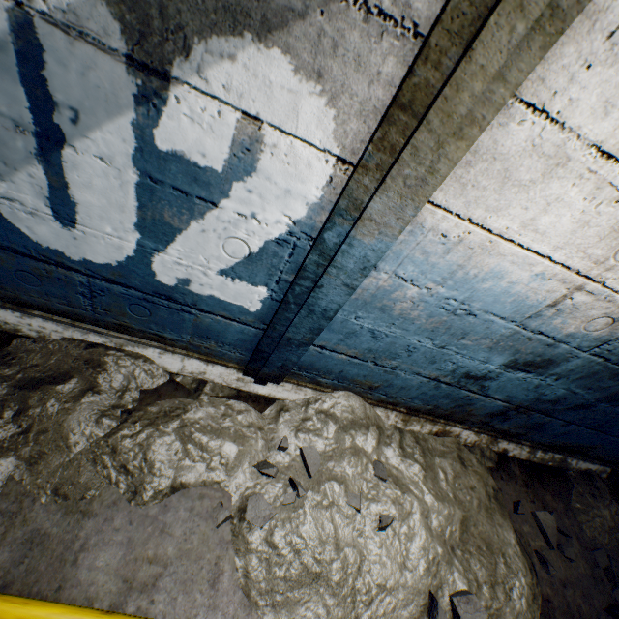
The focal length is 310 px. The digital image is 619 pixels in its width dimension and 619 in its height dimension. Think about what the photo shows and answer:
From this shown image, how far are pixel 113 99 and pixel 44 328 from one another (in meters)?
1.44

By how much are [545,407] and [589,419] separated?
0.40m

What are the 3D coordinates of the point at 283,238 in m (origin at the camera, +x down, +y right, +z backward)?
(-0.28, -0.10, -1.21)

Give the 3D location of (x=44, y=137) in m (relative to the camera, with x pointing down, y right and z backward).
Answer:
(-0.54, -0.84, -0.98)

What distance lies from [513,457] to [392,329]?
2094mm

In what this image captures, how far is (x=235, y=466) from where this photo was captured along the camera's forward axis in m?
1.74

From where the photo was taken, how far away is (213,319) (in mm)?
1643

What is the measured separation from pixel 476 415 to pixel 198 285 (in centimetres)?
215

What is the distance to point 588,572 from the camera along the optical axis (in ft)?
7.63

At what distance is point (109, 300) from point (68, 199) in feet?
1.90

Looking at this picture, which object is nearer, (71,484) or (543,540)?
(71,484)

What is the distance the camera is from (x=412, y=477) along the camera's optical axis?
206 cm

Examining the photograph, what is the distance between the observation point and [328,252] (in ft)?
3.92

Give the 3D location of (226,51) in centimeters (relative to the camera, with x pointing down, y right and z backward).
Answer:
(-65, -21, -78)

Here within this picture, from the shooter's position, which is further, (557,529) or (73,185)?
(557,529)

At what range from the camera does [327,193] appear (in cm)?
105

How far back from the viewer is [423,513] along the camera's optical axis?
1925 mm

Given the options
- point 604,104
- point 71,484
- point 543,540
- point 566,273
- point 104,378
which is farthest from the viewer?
point 543,540

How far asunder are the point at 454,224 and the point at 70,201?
1411mm

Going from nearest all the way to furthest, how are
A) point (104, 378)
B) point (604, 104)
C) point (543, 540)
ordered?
point (604, 104) → point (104, 378) → point (543, 540)

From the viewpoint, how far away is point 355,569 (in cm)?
167

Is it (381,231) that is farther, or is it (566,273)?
(566,273)

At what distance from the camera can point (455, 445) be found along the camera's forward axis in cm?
243
